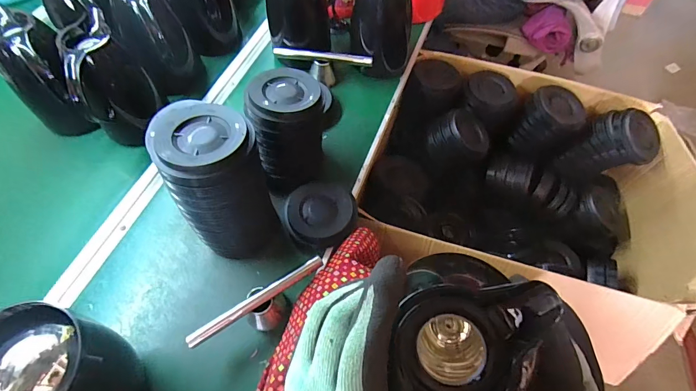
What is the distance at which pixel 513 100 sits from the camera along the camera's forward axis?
838mm

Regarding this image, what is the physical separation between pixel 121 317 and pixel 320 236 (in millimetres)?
318

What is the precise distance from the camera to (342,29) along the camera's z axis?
844 millimetres

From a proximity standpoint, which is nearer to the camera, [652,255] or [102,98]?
[102,98]

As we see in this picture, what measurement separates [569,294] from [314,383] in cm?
58.5

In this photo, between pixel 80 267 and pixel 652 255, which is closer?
pixel 80 267

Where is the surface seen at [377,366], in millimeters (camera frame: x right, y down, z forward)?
(15, 88, 190)

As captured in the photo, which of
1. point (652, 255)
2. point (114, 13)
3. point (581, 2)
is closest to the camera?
point (114, 13)

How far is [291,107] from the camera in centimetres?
55.9

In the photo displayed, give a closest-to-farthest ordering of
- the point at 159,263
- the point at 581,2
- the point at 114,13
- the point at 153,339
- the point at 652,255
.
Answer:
the point at 153,339 → the point at 159,263 → the point at 114,13 → the point at 652,255 → the point at 581,2

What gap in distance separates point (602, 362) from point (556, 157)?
46.5 centimetres

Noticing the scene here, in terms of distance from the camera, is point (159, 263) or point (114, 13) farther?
point (114, 13)

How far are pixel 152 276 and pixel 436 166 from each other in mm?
613

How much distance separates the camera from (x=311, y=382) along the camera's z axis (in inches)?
8.01

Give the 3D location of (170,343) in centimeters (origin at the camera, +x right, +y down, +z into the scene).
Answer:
(-25.6, 21.3, 53.2)

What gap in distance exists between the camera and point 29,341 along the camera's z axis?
1.234 feet

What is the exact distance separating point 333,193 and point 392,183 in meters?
0.205

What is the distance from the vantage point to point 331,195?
641mm

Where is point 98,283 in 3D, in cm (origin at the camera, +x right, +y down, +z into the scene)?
(-38.9, 13.7, 57.7)

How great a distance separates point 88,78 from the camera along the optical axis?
59.5cm

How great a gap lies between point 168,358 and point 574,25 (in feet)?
4.552

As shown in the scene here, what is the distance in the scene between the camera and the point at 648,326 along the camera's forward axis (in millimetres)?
621

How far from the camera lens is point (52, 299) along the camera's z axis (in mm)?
541
